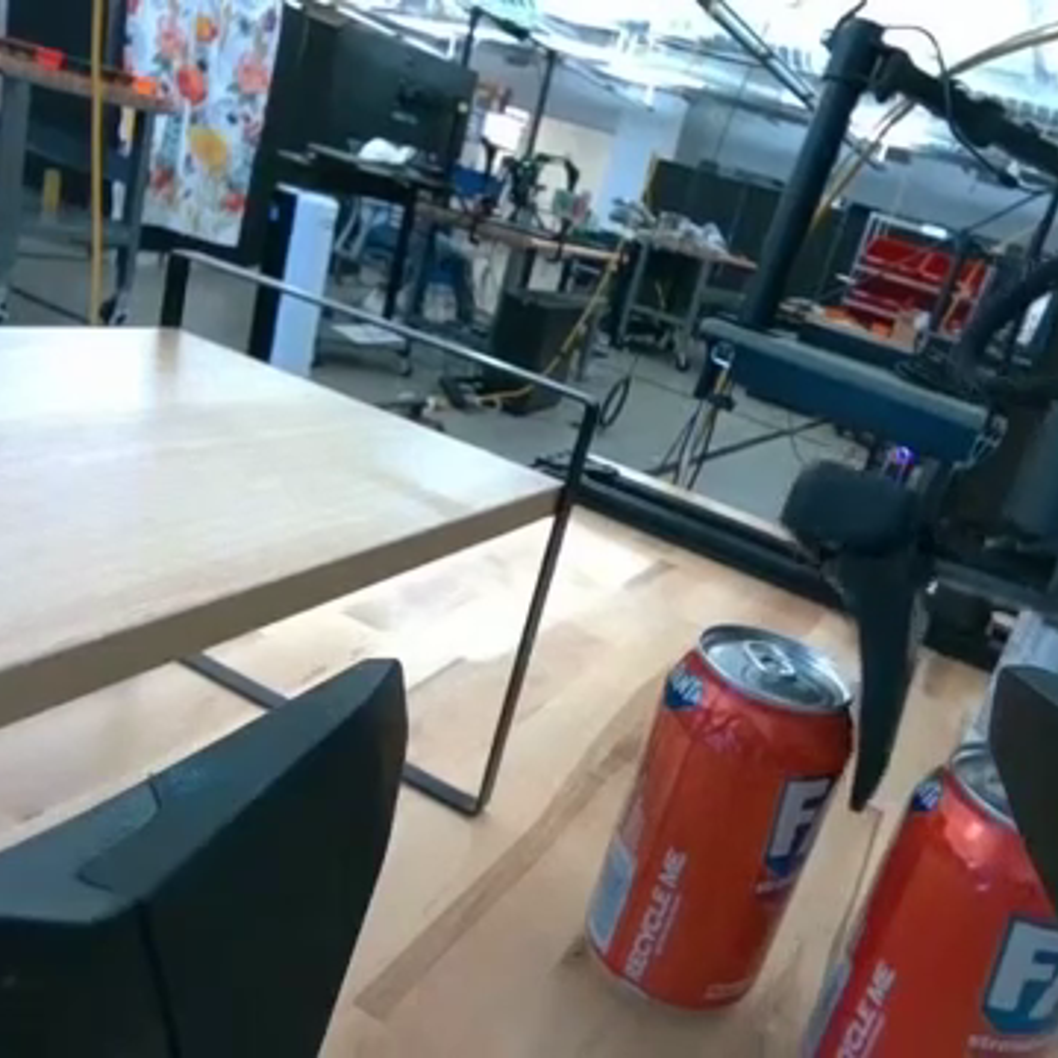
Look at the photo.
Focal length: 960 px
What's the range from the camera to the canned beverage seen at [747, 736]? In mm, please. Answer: Looks like 292 millimetres.
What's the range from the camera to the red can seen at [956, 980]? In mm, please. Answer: Looks like 272 millimetres.
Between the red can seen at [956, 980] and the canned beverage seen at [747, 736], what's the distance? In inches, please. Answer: I get 3.6 inches.
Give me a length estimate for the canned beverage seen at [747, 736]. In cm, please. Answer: About 12.9 centimetres.
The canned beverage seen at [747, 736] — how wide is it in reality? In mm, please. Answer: Around 60 millimetres across.
